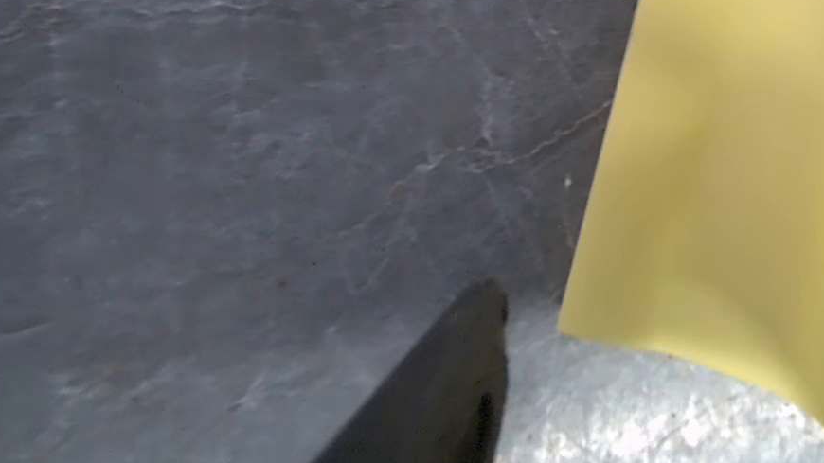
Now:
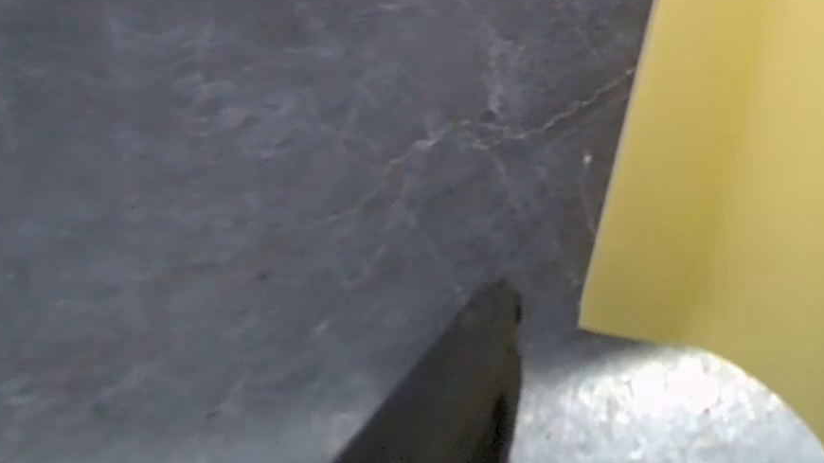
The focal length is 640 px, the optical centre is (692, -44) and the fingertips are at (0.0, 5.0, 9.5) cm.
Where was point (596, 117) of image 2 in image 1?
[576, 145]
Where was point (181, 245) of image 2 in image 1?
[213, 255]
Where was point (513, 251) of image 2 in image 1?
[501, 264]
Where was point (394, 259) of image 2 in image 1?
[396, 270]
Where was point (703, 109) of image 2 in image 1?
[670, 143]
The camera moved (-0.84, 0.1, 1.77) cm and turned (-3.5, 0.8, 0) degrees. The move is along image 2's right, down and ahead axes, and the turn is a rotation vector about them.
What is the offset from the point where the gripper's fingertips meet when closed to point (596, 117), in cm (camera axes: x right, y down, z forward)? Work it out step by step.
In image 1: (576, 145)
Lens distortion: small
Corrected for the turn = (576, 145) rotated by (3.5, -0.8, 0) degrees = (569, 104)
Disparity in x = 569 - 596 = -27 px
Pixels from centre = 569 - 692 = -123 px
Depth = (focal length * move right - pixels from centre * move ahead) / disparity = (640 * (-0.84) - (-123) * 1.77) / (-27) = (-537.6 - (-217.71)) / (-27) = -319.89 / (-27) = 11.8 cm
Right of the camera: about -1.8 cm
Down from the camera: about 2.8 cm
Offset = (right, down, depth) - fingertips = (-1.8, 2.8, 11.8) - (0.0, 5.0, 9.5) = (-1.8, -2.2, 2.3) cm
Between the fingers? no
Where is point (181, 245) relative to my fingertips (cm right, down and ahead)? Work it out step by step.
In image 1: (213, 255)
Lens distortion: small, but non-square pixels can throw off triangulation
Depth: about 10.5 cm
Right of the camera: about -8.4 cm
Down from the camera: about 4.5 cm
Offset = (right, down, depth) - fingertips = (-8.4, 4.5, 10.5) - (0.0, 5.0, 9.5) = (-8.4, -0.5, 1.0) cm
Between the fingers? no
